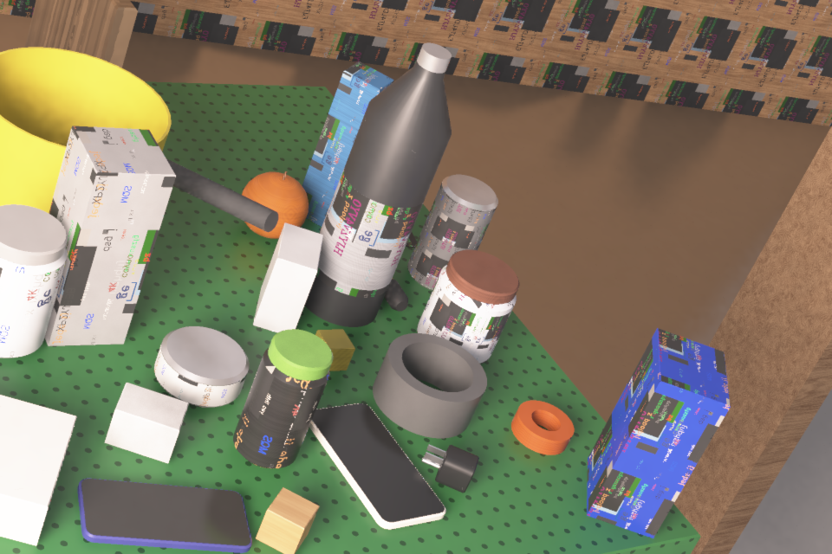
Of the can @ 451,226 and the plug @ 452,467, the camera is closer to the plug.
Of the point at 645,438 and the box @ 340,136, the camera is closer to the point at 645,438.
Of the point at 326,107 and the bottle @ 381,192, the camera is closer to the bottle @ 381,192.
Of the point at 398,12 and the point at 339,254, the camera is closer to the point at 339,254.
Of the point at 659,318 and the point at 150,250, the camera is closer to the point at 150,250.
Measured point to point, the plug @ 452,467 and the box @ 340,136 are 1.4 feet apart.
